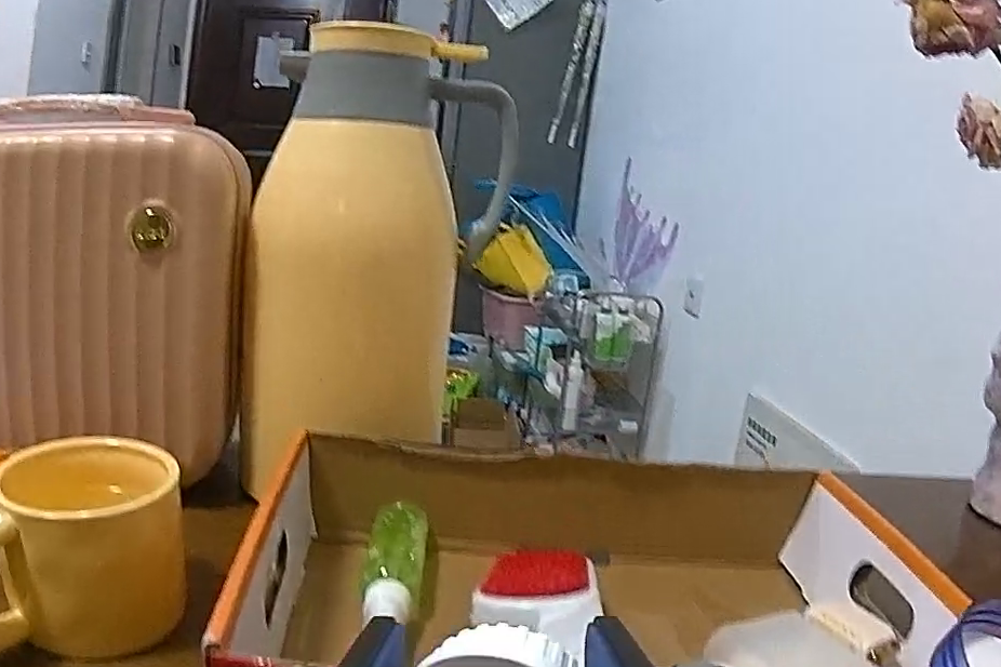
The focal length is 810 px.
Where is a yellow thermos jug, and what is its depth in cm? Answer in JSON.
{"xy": [347, 257], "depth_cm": 46.5}
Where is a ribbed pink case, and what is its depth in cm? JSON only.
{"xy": [23, 279], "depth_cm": 41.9}
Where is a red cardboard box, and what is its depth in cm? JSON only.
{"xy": [867, 518], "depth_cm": 42.8}
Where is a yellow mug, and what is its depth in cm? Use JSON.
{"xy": [91, 544], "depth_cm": 31.5}
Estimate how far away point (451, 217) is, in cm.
51.1
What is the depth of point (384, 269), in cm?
47.5
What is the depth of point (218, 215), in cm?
44.3
